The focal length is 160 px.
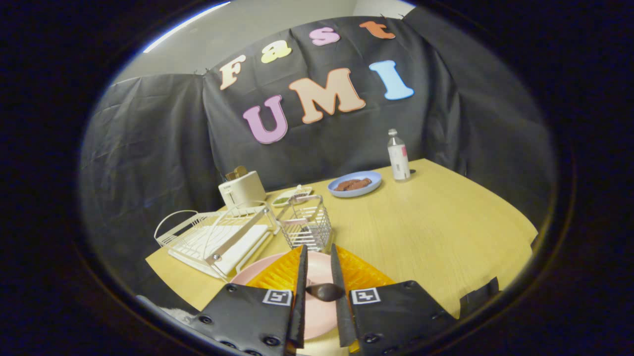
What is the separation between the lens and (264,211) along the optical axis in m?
0.391

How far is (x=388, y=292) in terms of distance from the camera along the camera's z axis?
5.9cm

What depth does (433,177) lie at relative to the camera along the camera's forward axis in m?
0.447

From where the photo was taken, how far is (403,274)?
179mm

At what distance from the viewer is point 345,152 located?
0.836 meters

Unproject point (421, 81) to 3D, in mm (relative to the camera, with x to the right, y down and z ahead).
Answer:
(524, -613, 533)

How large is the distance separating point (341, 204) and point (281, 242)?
21.0cm

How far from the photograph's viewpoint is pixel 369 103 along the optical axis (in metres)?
0.702

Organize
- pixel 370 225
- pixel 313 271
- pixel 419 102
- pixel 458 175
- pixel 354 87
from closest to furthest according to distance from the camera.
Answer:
pixel 313 271
pixel 370 225
pixel 458 175
pixel 419 102
pixel 354 87

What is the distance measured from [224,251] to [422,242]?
0.359 meters

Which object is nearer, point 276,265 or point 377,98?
point 276,265

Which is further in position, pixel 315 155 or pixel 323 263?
pixel 315 155

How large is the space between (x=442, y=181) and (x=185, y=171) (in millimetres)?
1301

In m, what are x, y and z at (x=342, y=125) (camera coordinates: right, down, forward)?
(0.116, -0.356, 0.788)

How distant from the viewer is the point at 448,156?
0.635m

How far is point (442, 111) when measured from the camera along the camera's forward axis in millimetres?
565

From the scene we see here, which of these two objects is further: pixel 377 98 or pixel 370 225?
pixel 377 98

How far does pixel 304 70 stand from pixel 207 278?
1.126m

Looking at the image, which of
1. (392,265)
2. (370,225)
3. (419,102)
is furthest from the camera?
(419,102)

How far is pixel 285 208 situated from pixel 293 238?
2.73 inches

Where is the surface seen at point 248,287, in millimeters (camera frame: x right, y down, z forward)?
(-39, 64, 64)

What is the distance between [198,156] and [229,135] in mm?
287

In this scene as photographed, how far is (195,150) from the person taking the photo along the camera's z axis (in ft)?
2.802
